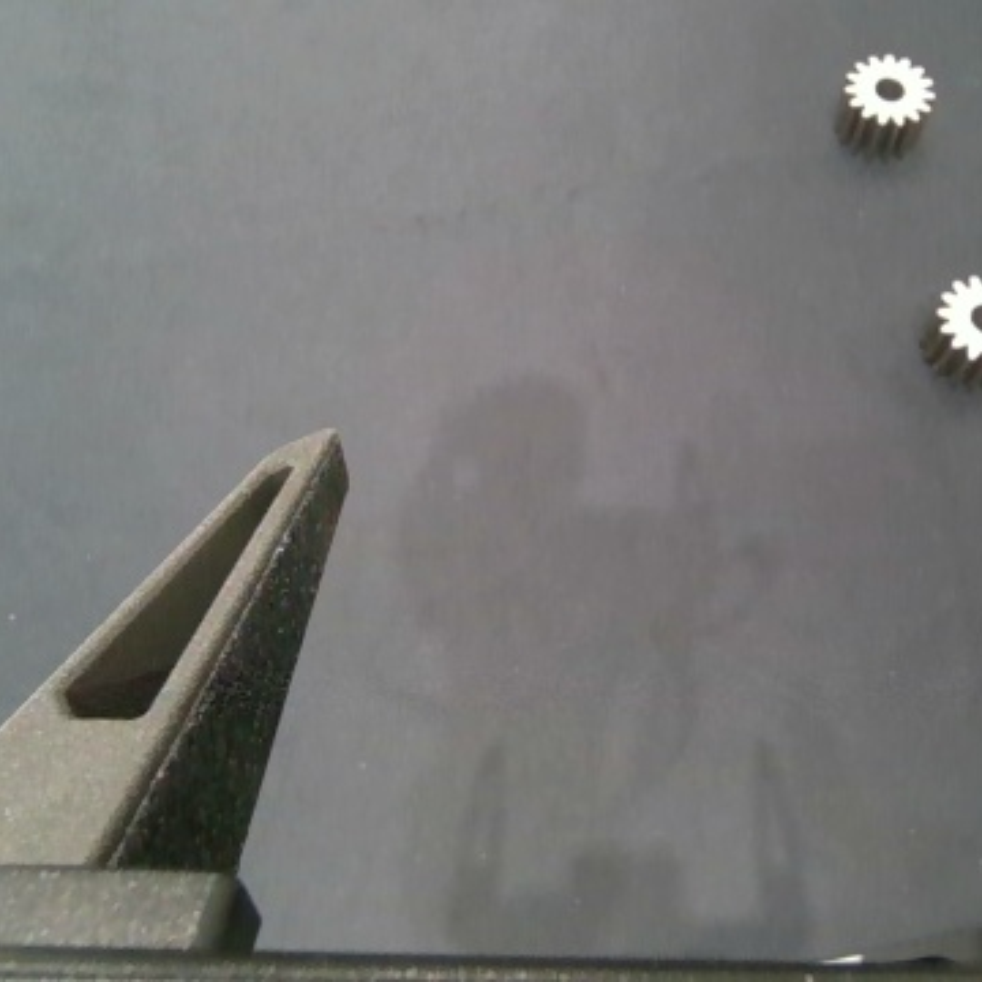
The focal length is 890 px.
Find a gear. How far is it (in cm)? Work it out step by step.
Location: (887, 94)
Opposite edges: (873, 155), (897, 60)
Apparent size = √((897 − 873)² + (155 − 60)²) = 98 px
Physical size ≈ 4.5 cm
Depth = focal length × physical size ÷ apparent size = 890 × 4.5 ÷ 98 = 40.9 cm
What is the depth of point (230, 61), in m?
0.45
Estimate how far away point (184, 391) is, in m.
0.39
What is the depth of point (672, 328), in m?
0.41
